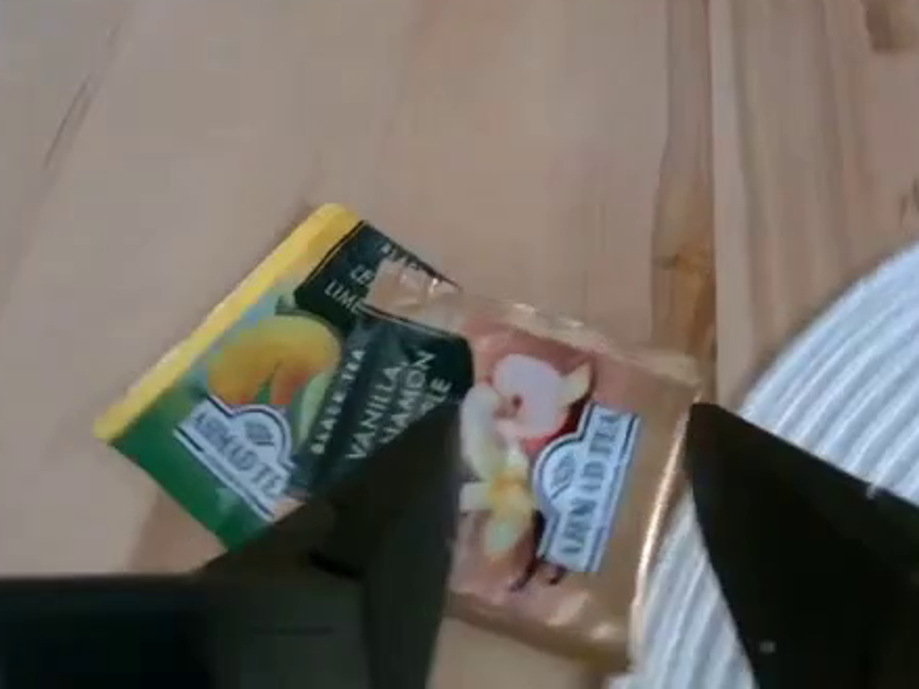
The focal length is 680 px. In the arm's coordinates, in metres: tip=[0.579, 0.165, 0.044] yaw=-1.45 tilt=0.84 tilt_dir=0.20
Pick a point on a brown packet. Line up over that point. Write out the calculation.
Brown packet: at (541, 478)
Going straight down, the gripper lands at: (587, 482)
Gap right in the image ≈ -0.010 m
Gap up in the image ≈ 0.000 m
Image right, in the arm's axes = (cos(yaw), sin(yaw)) = (cos(-1.45), sin(-1.45)) = (0.121, -0.993)
Image up, in the arm's axes = (-sin(yaw), cos(yaw)) = (0.993, 0.121)
Move = gap right · image right + gap up · image up = -0.010 · (0.121, -0.993) + 0.000 · (0.993, 0.121) = (-0.001, 0.010) m
Target = tip + move = (0.579, 0.165) + (-0.001, 0.010) = (0.578, 0.175) m
Distance to move = √((-0.001)² + 0.010²) = 0.010 m
Lined up already (within 0.02 m)? 0.010 < 0.02, so yes
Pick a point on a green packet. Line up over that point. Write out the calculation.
Green packet: at (269, 407)
Going straight down, the gripper lands at: (587, 482)
Gap right in the image ≈ -0.071 m
Gap up in the image ≈ 0.017 m
Image right, in the arm's axes = (cos(yaw), sin(yaw)) = (cos(-1.45), sin(-1.45)) = (0.121, -0.993)
Image up, in the arm's axes = (-sin(yaw), cos(yaw)) = (0.993, 0.121)
Move = gap right · image right + gap up · image up = -0.071 · (0.121, -0.993) + 0.017 · (0.993, 0.121) = (0.008, 0.073) m
Target = tip + move = (0.579, 0.165) + (0.008, 0.073) = (0.587, 0.238) m
Distance to move = √(0.008² + 0.073²) = 0.073 m
Lined up already (within 0.02 m)? 0.073 ≥ 0.02, so no
